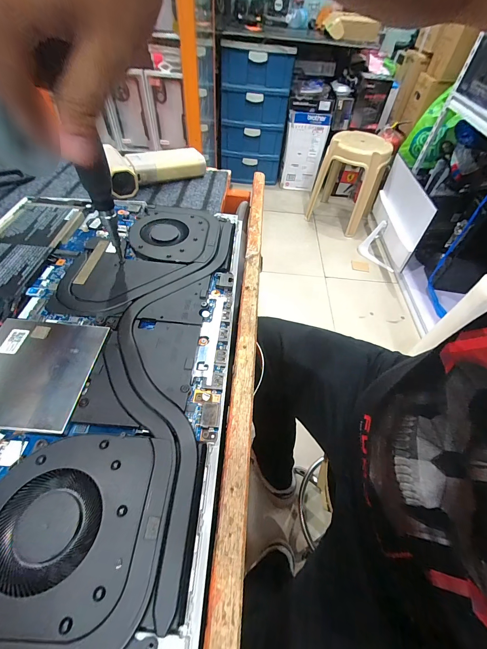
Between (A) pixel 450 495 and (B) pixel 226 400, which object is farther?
(A) pixel 450 495

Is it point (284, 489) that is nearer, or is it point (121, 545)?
point (121, 545)

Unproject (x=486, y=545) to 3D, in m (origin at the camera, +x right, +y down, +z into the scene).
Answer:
(0.158, 0.144, 0.182)

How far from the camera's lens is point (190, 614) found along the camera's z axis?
12.8cm

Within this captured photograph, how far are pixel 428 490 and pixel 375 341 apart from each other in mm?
1131

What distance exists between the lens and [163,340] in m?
0.205

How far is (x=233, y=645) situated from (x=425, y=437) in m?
0.206

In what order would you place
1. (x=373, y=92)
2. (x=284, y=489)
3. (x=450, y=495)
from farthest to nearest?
(x=373, y=92)
(x=284, y=489)
(x=450, y=495)

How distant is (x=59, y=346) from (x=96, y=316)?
34 millimetres

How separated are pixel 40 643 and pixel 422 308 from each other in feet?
5.126

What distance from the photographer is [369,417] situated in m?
0.330

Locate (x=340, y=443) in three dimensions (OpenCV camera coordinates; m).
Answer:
(0.148, 0.181, 0.424)

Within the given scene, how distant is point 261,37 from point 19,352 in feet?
7.001

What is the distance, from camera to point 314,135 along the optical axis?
72.96 inches

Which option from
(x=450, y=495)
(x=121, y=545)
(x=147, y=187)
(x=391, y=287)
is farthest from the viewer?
(x=391, y=287)

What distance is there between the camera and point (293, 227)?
1.783 meters

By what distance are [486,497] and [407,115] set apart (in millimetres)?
2181

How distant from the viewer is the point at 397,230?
139.0 centimetres

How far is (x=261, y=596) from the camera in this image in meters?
0.456

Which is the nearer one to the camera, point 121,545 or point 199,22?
point 121,545

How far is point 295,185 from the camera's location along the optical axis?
210.7 cm

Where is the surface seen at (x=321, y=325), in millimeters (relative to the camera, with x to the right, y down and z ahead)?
(372, 7, 1333)

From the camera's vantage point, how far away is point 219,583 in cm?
14.6
